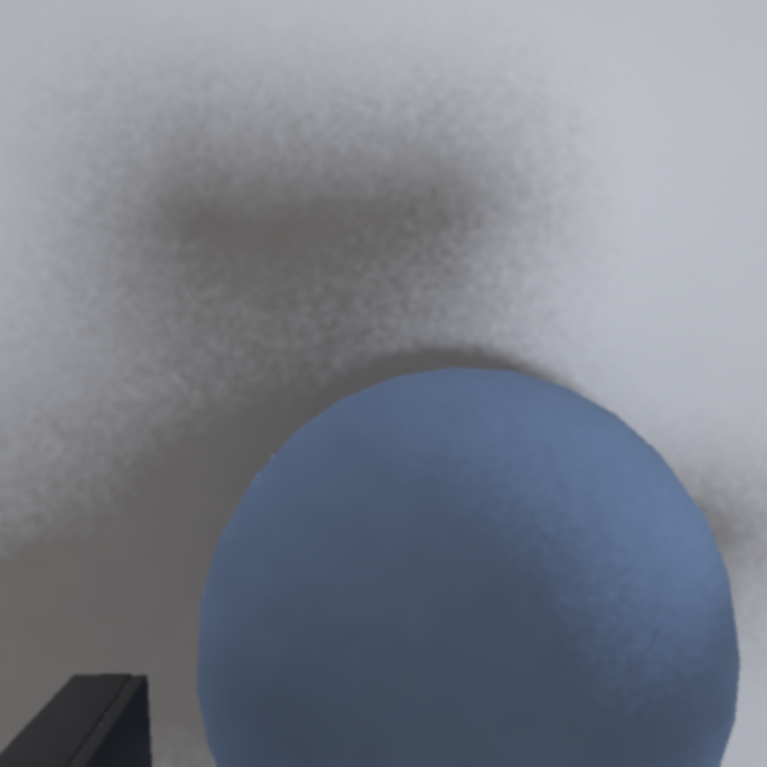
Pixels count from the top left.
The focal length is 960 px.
Question: gripper pushed 3 centimetres where it points... still short of the surface at (626,266)? True or false?
Answer: true

Question: how much further forward from fingertips to the surface at (479,140)
Write numbers in words.
Answer: six centimetres

Question: The surface at (626,266) is the target. How far do I shift sideways and vertically to align? Write numbers in words.
Answer: two centimetres right, four centimetres up

